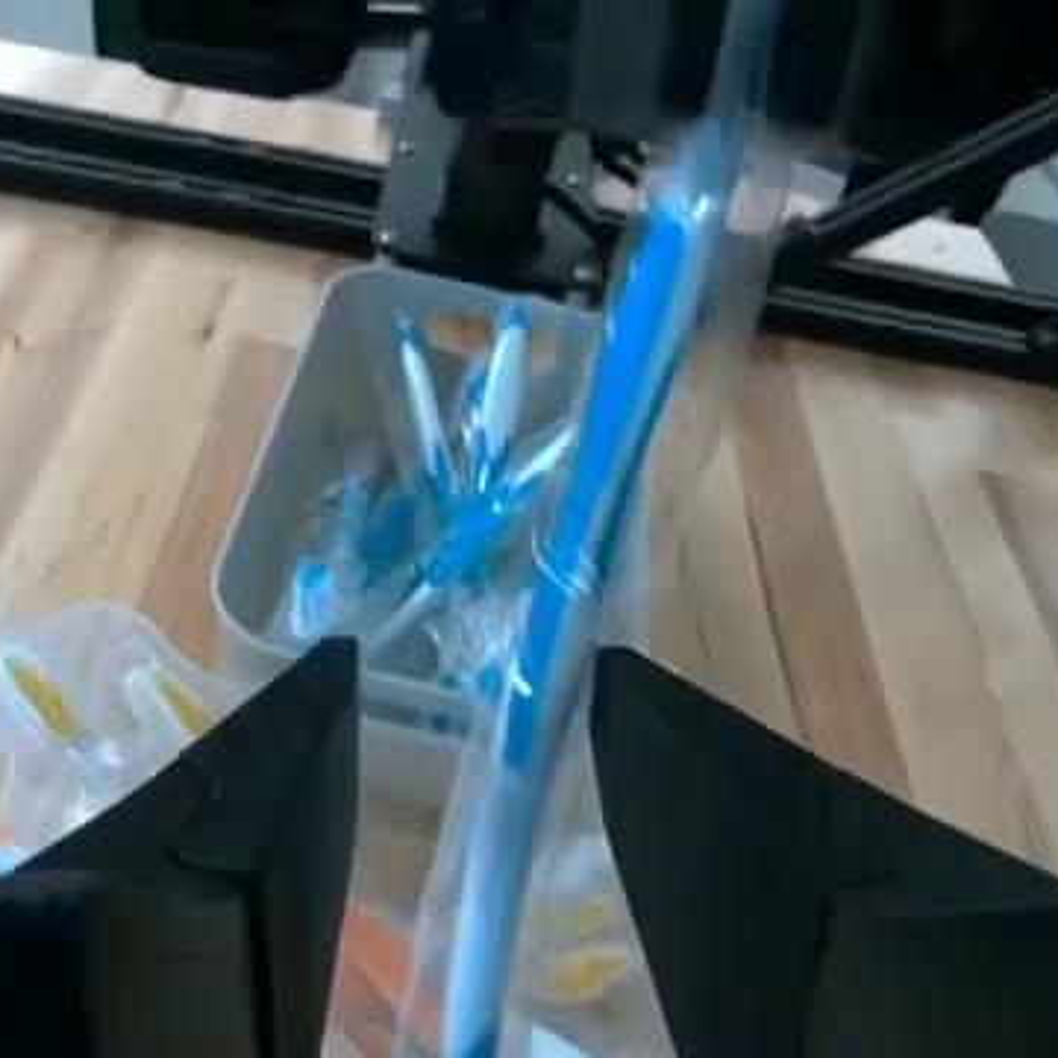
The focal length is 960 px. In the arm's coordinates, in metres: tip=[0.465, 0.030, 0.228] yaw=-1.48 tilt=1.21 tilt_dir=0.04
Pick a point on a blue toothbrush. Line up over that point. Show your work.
Blue toothbrush: at (583, 559)
Where the gripper would land: (485, 703)
Offset right in the image ~ 0.008 m
Offset up in the image ~ 0.006 m
Image right, in the arm's axes = (cos(yaw), sin(yaw)) = (cos(-1.48), sin(-1.48)) = (0.091, -0.996)
Image up, in the arm's axes = (-sin(yaw), cos(yaw)) = (0.996, 0.091)
Move = offset right * image right + offset up * image up = 0.008 * (0.091, -0.996) + 0.006 * (0.996, 0.091) = (0.007, -0.007) m
Goal = tip + move = (0.465, 0.030) + (0.007, -0.007) = (0.472, 0.023) m
Length of the move = sqrt(0.007**2 + (-0.007)**2) = 0.010 m
Lined up already (within 0.02 m)? 0.010 < 0.02, so yes
